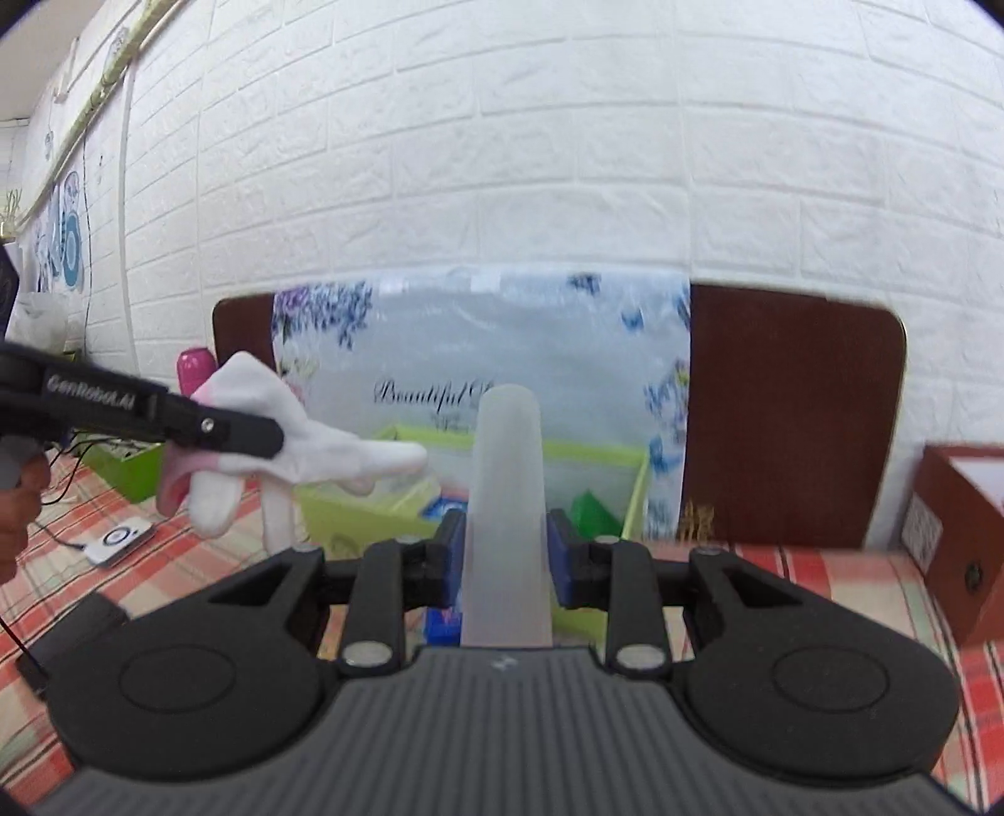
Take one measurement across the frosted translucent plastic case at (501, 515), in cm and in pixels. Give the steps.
Physical size ~ 2.3 cm
Opposite edges: (467, 515), (545, 515)
Size in the image = 545 - 467 = 78 px
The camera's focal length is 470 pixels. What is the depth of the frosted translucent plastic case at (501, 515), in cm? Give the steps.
Distance = focal length * physical size / size in the image = 470 * 2.3 / 78 = 13.9 cm
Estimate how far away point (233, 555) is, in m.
0.415
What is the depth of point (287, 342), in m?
0.532
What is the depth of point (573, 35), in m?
0.337
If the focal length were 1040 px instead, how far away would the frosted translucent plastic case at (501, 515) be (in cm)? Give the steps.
Distance = focal length * physical size / size in the image = 1040 * 2.3 / 78 = 30.7 cm
